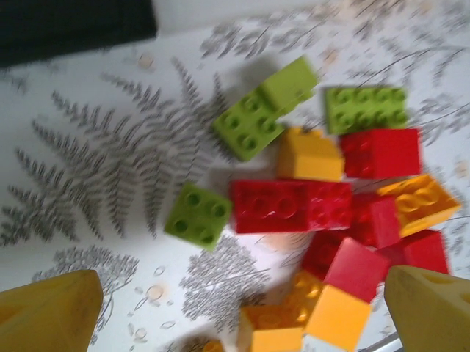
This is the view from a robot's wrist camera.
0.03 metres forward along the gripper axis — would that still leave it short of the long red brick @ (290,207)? Yes.
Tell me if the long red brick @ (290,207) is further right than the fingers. Yes.
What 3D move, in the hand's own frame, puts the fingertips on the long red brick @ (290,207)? Right by 0.030 metres / down by 0.022 metres / forward by 0.081 metres.
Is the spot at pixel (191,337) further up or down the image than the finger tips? Down.
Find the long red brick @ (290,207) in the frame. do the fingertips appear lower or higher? Lower.
